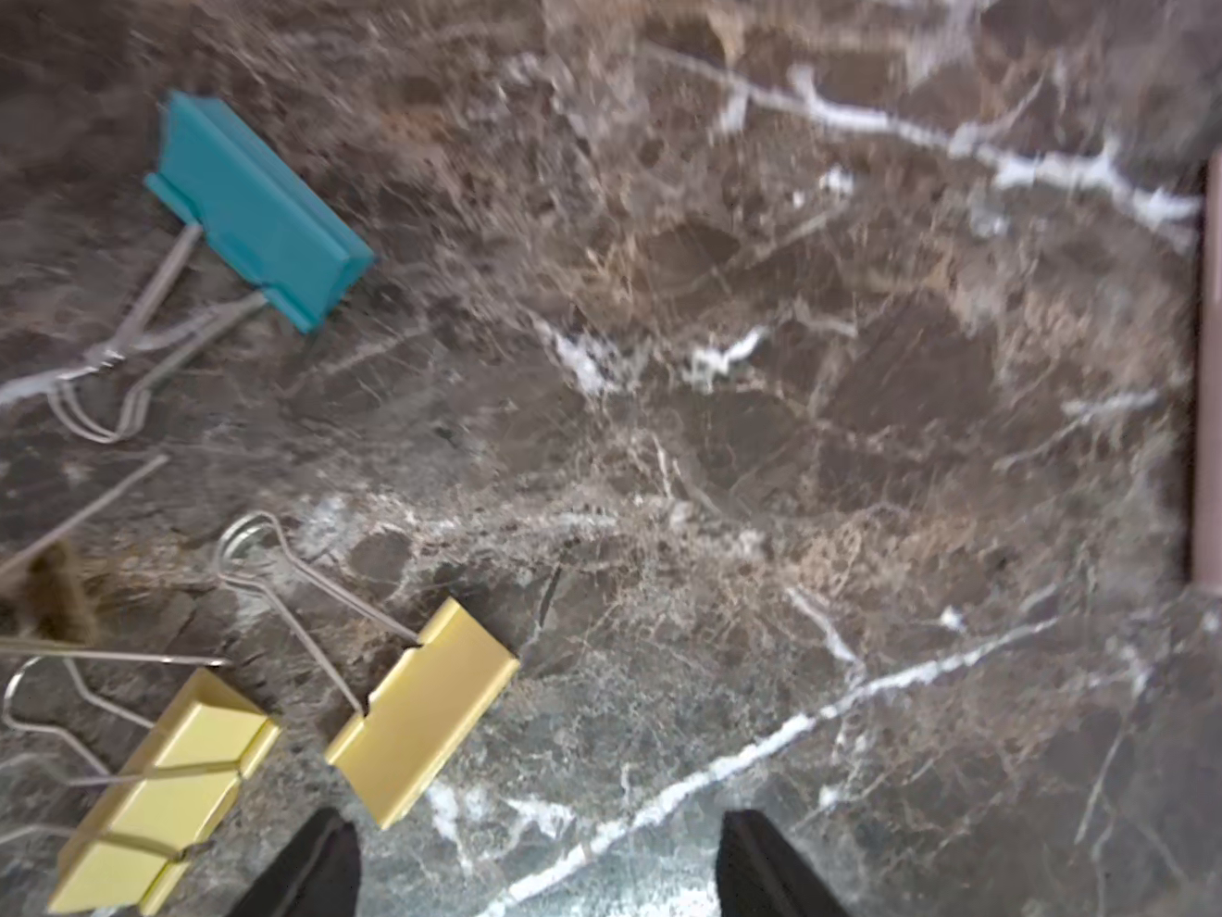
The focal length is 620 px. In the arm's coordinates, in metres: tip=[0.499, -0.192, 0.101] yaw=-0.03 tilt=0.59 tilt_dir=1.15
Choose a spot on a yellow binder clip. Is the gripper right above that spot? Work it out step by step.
Yellow binder clip: at (401, 735)
Where the gripper would land: (473, 719)
Error right in the image ≈ -0.019 m
Error up in the image ≈ -0.004 m
Image right, in the arm's axes = (cos(yaw), sin(yaw)) = (cos(-0.03), sin(-0.03)) = (1.000, -0.030)
Image up, in the arm's axes = (-sin(yaw), cos(yaw)) = (0.030, 1.000)
Move = error right * image right + error up * image up = -0.019 * (1.000, -0.030) + (-0.004) * (0.030, 1.000) = (-0.019, -0.003) m
Target = tip + move = (0.499, -0.192) + (-0.019, -0.003) = (0.480, -0.195) m
Distance to move = sqrt((-0.019)^2 + (-0.003)^2) = 0.019 m
Lined up (within 0.02 m)? 0.019 < 0.02, so yes
